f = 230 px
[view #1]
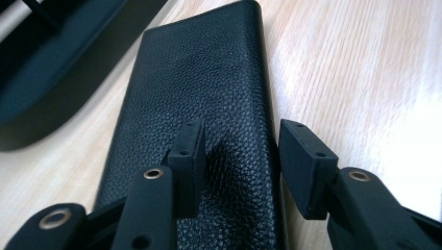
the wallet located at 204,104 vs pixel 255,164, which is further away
That would be the wallet located at 204,104.

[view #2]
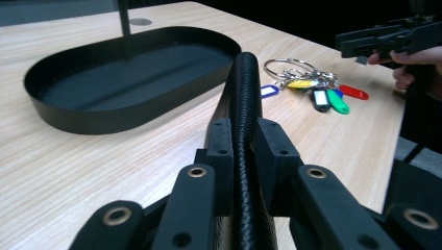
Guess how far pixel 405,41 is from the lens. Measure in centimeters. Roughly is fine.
29 cm from the camera.

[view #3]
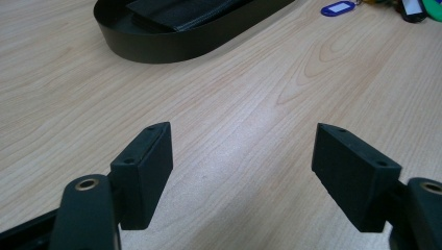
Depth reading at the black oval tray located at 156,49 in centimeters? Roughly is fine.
Somewhere near 21 cm.

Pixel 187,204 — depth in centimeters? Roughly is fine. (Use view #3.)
The camera is 13 cm from pixel 187,204.

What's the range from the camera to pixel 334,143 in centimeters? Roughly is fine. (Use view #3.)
Roughly 8 cm from the viewpoint.

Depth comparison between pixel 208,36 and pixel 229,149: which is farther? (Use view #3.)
Pixel 208,36.

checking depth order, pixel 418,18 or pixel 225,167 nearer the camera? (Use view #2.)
Pretty sure it's pixel 225,167.

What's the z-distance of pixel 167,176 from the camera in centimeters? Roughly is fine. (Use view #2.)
20 cm, roughly.

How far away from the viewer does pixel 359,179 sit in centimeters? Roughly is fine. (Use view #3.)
7 cm from the camera.

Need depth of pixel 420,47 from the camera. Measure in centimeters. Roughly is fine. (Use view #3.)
Pixel 420,47 sits about 22 cm away.

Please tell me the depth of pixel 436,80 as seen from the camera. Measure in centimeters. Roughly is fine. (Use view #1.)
It's roughly 11 cm from the lens.

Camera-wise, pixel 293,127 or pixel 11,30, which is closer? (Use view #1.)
Pixel 293,127, I think.

